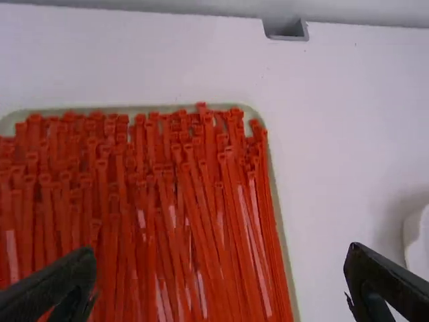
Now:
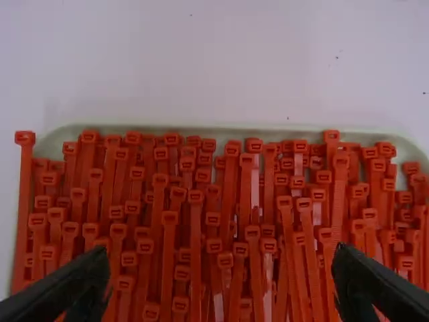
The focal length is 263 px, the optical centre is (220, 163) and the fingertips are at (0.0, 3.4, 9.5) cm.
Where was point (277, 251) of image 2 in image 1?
[174, 177]
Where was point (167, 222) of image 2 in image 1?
[100, 166]
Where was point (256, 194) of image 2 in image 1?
[158, 146]
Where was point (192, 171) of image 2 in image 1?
[114, 134]
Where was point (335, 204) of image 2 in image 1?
[207, 145]
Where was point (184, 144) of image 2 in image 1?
[106, 118]
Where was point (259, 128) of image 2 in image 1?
[157, 105]
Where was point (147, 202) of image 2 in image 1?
[83, 156]
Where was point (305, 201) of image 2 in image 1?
[188, 145]
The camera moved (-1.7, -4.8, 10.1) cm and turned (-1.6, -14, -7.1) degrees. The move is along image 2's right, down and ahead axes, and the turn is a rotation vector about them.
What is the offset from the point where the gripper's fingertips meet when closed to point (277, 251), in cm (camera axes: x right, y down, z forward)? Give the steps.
In image 1: (174, 177)
Lens distortion: small
Corrected for the turn = (174, 177) rotated by (1.6, 14, 7.1) degrees = (238, 168)
Parallax in y = 168 - 251 = -83 px
Pixels from centre = 168 - 163 = 5 px
Depth = (focal length × move down - pixels from centre × move ahead) / parallax = (263 × (-4.8) - 5 × 10.1) / (-83) = (-1262.4 - 50.5) / (-83) = -1312.9 / (-83) = 15.8 cm
Right of the camera = (x - centre x) × depth / focal length = (277 - 220) × 15.8 / 263 = 3.4 cm
Down from the camera = (y - centre y) × depth / focal length = (251 - 163) × 15.8 / 263 = 5.3 cm
From the fingertips = (right, down, depth) - fingertips = (3.4, 5.3, 15.8) - (0.0, 3.4, 9.5) = (3.4, 1.9, 6.3) cm
Would closing now pinch that exact spot? no
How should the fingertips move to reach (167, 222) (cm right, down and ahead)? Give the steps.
In image 1: (100, 166)
Lens distortion: small
Corrected for the turn = (100, 166) rotated by (1.6, 14, 7.1) degrees = (172, 149)
Parallax in y = 149 - 222 = -73 px
Pixels from centre = 149 - 163 = -14 px
Depth = (focal length × move down - pixels from centre × move ahead) / parallax = (263 × (-4.8) - (-14) × 10.1) / (-73) = (-1262.4 - (-141.4)) / (-73) = -1121 / (-73) = 15.4 cm
Right of the camera = (x - centre x) × depth / focal length = (167 - 220) × 15.4 / 263 = -3.1 cm
Down from the camera = (y - centre y) × depth / focal length = (222 - 163) × 15.4 / 263 = 3.5 cm
From the fingertips = (right, down, depth) - fingertips = (-3.1, 3.5, 15.4) - (0.0, 3.4, 9.5) = (-3.1, 0.1, 5.9) cm
Would closing now pinch that exact spot? no
